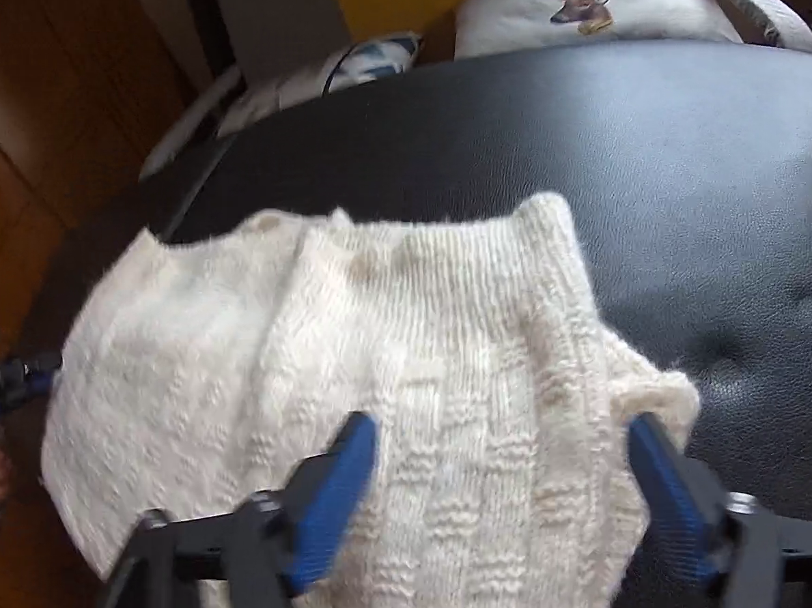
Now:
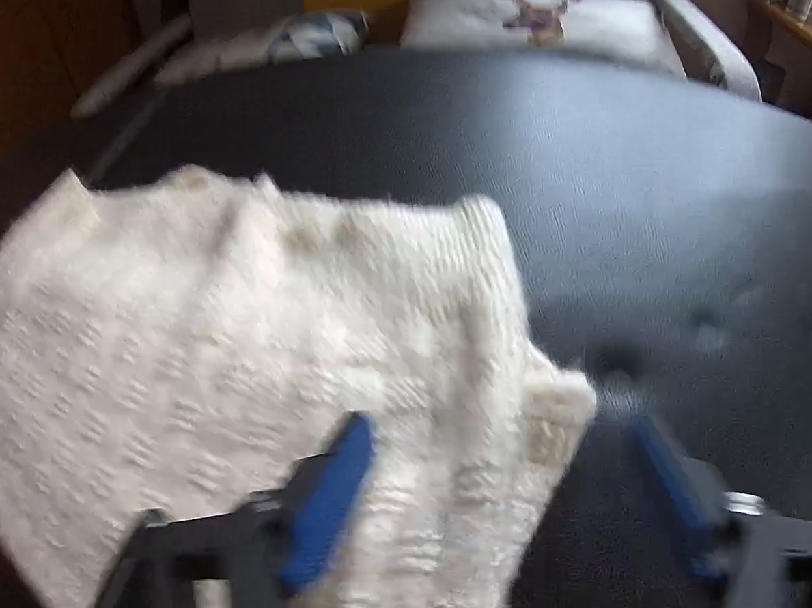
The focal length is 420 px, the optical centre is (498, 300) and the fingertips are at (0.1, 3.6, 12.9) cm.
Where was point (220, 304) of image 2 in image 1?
[286, 337]
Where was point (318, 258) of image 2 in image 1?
[379, 285]
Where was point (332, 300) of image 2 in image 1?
[393, 325]
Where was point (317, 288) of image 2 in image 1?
[379, 315]
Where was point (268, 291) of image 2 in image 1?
[332, 322]
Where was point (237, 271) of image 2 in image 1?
[303, 304]
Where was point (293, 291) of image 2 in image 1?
[356, 320]
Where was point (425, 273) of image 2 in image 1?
[483, 288]
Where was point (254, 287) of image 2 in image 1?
[319, 319]
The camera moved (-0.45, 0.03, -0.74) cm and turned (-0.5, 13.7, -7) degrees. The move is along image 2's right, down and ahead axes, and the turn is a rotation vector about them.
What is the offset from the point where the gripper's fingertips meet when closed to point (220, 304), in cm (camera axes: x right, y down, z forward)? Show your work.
In image 1: (286, 337)
Lens distortion: too large to triangulate
Estimated depth ~ 18.1 cm
Right of the camera ~ -14.3 cm
Down from the camera ~ 0.2 cm
From the fingertips = (right, down, depth) - fingertips = (-14.3, 0.2, 18.1) - (0.1, 3.6, 12.9) = (-14.4, -3.4, 5.2) cm
Would closing now pinch that exact spot? no
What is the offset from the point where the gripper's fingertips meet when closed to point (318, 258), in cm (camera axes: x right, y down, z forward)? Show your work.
In image 1: (379, 285)
Lens distortion: too large to triangulate
Estimated depth ~ 19.7 cm
Right of the camera ~ -9.1 cm
Down from the camera ~ -2.1 cm
From the fingertips = (right, down, depth) - fingertips = (-9.1, -2.1, 19.7) - (0.1, 3.6, 12.9) = (-9.2, -5.7, 6.8) cm
Would closing now pinch that exact spot? no
